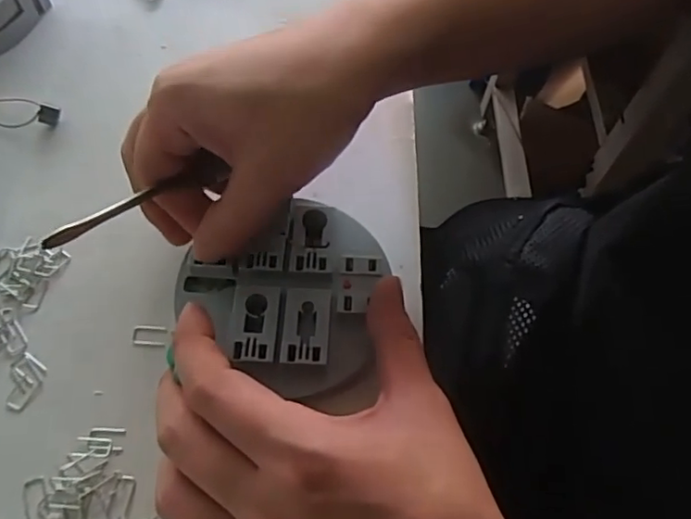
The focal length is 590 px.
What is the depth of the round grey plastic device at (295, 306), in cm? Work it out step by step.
Edges: (177, 273), (391, 273)
Real size ≈ 10.2 cm
Size in the image = 391 − 177 = 214 px
Distance = focal length × real size / size in the image = 590 × 10.2 / 214 = 28.1 cm
